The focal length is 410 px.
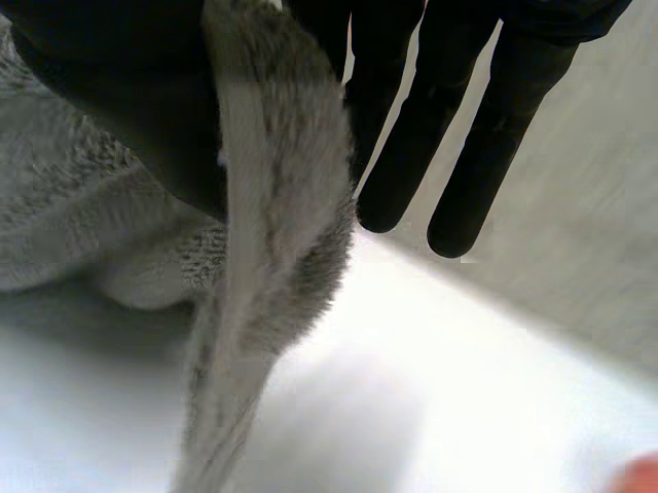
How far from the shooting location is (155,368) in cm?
27.9

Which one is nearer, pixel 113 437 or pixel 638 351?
pixel 113 437

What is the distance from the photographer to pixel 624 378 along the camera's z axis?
20.68 inches

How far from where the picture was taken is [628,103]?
47.5cm

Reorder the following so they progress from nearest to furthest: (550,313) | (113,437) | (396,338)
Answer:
(113,437), (396,338), (550,313)

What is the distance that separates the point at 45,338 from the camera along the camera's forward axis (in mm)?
268

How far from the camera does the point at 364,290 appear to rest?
49.7 cm

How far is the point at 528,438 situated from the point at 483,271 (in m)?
0.297

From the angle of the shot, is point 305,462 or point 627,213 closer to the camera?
point 305,462

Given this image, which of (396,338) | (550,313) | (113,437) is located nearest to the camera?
(113,437)

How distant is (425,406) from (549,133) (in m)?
0.395

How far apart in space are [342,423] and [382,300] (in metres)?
0.209

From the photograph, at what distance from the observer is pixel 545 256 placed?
56.9 centimetres

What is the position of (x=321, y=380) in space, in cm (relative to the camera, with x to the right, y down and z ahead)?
(-0.3, 11.4, 33.4)

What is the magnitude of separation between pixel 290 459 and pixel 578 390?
370mm

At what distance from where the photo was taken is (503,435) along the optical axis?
354mm

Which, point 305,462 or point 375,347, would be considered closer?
point 305,462

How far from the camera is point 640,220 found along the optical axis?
0.500 metres

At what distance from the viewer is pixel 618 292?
532mm

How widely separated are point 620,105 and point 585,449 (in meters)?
0.389

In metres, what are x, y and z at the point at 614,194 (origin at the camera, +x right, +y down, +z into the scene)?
(0.365, -0.061, 0.507)

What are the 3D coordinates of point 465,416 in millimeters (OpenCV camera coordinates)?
(125, 155, 359)

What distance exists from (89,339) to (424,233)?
0.503m
